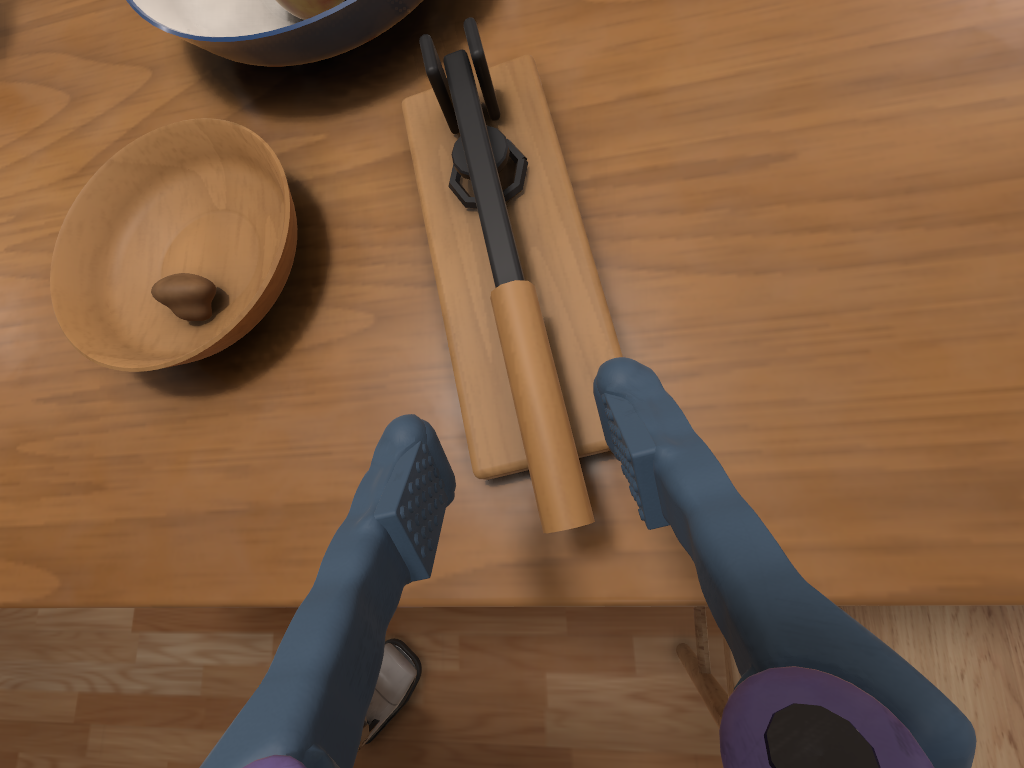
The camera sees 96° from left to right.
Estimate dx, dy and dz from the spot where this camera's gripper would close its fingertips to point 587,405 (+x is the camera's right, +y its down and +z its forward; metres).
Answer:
(0.035, -0.003, 0.097)

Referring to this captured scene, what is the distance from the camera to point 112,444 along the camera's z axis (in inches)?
12.00

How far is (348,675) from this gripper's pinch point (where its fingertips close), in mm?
73

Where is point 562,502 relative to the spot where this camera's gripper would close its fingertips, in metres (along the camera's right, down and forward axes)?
(0.018, 0.033, 0.049)

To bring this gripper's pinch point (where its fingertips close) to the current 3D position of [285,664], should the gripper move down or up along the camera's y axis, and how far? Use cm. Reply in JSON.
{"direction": "down", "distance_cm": 3.2}

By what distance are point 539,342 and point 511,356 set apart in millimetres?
14

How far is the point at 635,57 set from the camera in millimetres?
294

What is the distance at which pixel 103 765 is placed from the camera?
1.029 meters

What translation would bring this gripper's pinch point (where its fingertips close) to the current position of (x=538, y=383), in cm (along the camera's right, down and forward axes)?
(0.9, -1.5, 6.2)

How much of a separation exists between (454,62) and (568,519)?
0.243 metres

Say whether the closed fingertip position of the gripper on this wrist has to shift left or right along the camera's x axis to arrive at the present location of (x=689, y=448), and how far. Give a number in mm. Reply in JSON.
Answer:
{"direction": "right", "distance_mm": 33}

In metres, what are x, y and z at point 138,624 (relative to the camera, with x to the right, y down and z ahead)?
(-0.882, 0.568, 1.088)

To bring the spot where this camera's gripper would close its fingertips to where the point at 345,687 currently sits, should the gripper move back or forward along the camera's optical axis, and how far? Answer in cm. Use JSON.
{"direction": "back", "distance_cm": 5.8}

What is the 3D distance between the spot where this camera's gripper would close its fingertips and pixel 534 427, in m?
0.059

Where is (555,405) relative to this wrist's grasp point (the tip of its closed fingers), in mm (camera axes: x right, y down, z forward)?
(16, -5, 61)

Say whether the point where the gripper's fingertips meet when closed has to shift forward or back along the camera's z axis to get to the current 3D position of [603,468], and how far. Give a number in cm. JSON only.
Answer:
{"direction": "forward", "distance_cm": 10.8}

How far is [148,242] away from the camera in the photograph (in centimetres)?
32.3

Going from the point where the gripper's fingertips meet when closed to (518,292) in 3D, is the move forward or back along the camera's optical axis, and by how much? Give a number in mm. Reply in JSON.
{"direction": "forward", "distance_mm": 73}

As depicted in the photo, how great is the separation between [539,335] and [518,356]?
14mm

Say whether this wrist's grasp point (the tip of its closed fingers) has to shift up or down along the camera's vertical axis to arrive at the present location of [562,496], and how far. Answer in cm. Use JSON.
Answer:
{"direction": "down", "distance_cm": 3.1}
